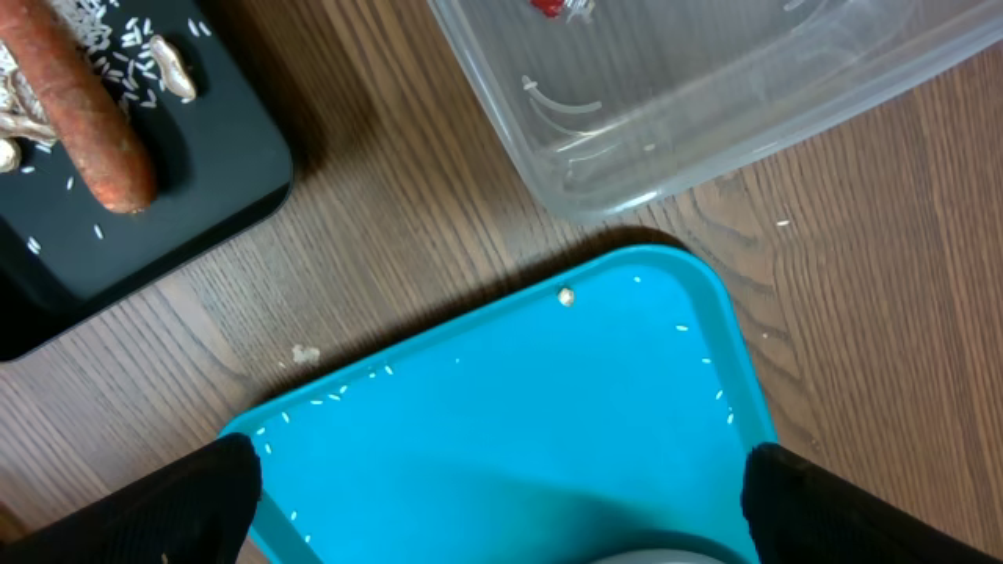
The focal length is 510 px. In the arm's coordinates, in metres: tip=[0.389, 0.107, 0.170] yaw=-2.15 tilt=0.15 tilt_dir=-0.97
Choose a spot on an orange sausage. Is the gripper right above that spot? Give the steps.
Orange sausage: at (110, 155)
Where the gripper would land: (484, 241)
Offset right in the image: about -0.162 m
Offset up in the image: about 0.045 m
Image right, in the arm's axes = (cos(yaw), sin(yaw)) = (cos(-2.15), sin(-2.15)) = (-0.547, -0.837)
Image up, in the arm's axes = (-sin(yaw), cos(yaw)) = (0.837, -0.547)
Move = offset right * image right + offset up * image up = -0.162 * (-0.547, -0.837) + 0.045 * (0.837, -0.547) = (0.126, 0.111) m
New position = tip + move = (0.389, 0.107) + (0.126, 0.111) = (0.515, 0.218) m
Distance to move = sqrt(0.126^2 + 0.111^2) = 0.168 m
Lined up (within 0.02 m)? 0.168 >= 0.02, so no
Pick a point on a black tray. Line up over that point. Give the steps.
Black tray: at (213, 141)
Where the gripper would land: (484, 241)
Offset right in the image: about -0.128 m
Offset up in the image: about 0.049 m
Image right, in the arm's axes = (cos(yaw), sin(yaw)) = (cos(-2.15), sin(-2.15)) = (-0.547, -0.837)
Image up, in the arm's axes = (-sin(yaw), cos(yaw)) = (0.837, -0.547)
Move = offset right * image right + offset up * image up = -0.128 * (-0.547, -0.837) + 0.049 * (0.837, -0.547) = (0.111, 0.080) m
New position = tip + move = (0.389, 0.107) + (0.111, 0.080) = (0.500, 0.187) m
Distance to move = sqrt(0.111^2 + 0.080^2) = 0.137 m
Already lined up (within 0.02 m)? 0.137 >= 0.02, so no
